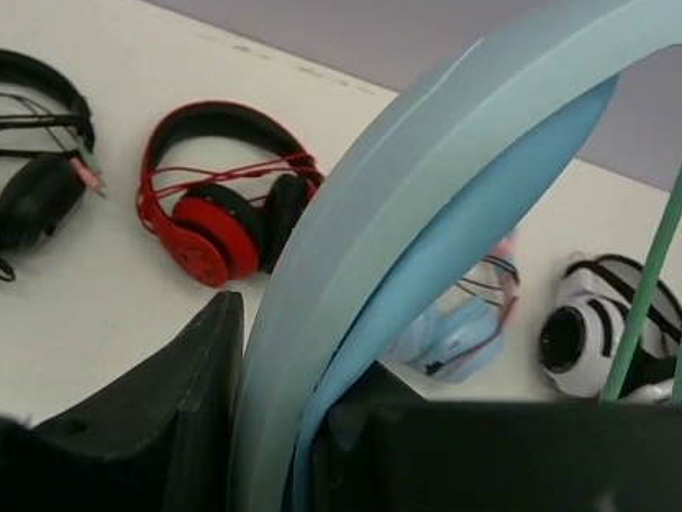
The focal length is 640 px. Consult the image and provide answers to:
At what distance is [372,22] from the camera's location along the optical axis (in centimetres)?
65.8

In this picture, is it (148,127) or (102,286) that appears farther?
(148,127)

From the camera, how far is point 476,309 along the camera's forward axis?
1.872ft

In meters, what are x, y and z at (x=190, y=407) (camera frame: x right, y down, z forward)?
(-0.019, 0.019, 0.080)

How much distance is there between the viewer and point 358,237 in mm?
79

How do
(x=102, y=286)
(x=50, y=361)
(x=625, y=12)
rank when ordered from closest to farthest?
(x=625, y=12) → (x=50, y=361) → (x=102, y=286)

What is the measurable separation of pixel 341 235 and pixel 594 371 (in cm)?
57.0

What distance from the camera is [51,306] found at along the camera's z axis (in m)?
0.507

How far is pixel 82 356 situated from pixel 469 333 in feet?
1.054

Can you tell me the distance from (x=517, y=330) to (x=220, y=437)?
61.0 centimetres

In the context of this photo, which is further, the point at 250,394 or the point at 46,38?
the point at 46,38

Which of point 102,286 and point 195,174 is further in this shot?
point 195,174

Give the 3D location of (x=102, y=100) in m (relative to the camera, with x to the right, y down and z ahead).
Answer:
(-0.229, -0.148, 0.594)

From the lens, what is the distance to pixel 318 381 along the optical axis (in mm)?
86

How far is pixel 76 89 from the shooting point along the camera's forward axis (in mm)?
551

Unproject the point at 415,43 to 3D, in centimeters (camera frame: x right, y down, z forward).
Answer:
(7.8, -22.5, 67.7)

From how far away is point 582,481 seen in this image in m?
0.033

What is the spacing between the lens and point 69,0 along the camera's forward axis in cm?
62.2

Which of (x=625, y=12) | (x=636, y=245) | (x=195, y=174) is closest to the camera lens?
(x=625, y=12)

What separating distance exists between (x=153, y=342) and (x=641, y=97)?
0.575 metres

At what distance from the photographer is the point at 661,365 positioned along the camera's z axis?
60.8 centimetres

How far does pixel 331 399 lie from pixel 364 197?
2.6cm

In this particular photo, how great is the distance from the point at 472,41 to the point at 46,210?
45.3 cm
